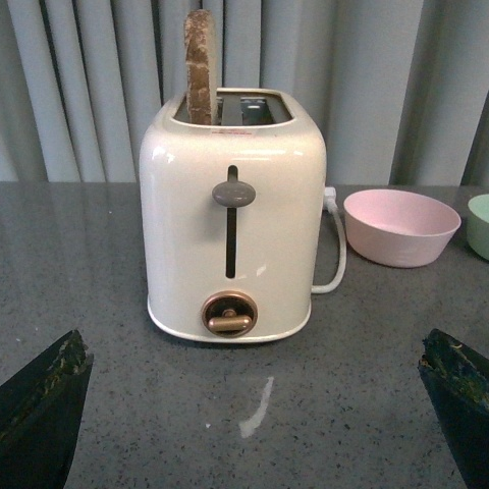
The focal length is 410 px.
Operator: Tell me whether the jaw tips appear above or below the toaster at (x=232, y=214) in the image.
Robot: below
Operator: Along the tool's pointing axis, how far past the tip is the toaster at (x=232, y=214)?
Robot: 0.151 meters
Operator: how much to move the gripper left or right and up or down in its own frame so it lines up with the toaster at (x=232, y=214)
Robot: right by 0.004 meters and down by 0.037 meters
